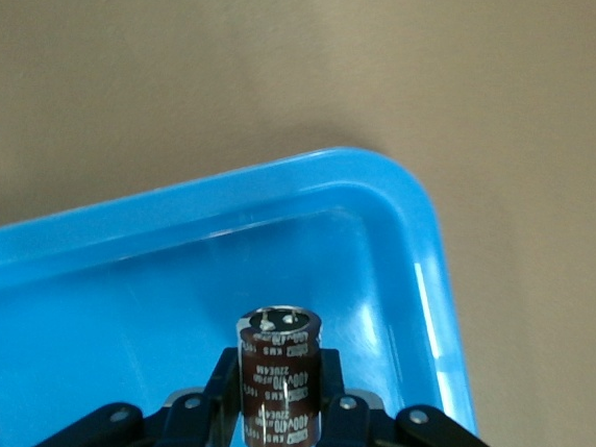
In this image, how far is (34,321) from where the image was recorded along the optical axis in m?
0.184

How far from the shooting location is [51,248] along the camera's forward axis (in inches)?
5.92

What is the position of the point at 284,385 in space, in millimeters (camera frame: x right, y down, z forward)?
(-4, 54, 133)

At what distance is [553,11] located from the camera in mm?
171

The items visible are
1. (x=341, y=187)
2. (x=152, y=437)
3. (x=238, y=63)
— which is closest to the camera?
(x=152, y=437)

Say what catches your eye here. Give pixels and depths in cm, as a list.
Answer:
- dark brown capacitor (277, 380): 13.3 cm

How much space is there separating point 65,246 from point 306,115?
10.9cm

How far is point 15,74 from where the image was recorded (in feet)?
0.577

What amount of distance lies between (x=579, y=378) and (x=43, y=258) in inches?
9.54

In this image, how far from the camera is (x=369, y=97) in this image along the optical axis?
0.575ft

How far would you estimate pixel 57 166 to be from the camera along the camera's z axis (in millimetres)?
180

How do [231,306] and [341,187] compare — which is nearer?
[341,187]

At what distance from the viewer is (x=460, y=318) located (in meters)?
0.185

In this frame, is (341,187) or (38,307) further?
(38,307)

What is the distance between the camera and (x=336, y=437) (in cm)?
9.6

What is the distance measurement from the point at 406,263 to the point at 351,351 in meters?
0.056

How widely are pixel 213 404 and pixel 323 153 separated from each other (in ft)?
0.295

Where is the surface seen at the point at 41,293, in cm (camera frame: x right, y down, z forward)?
(-11.6, 3.2, 18.3)
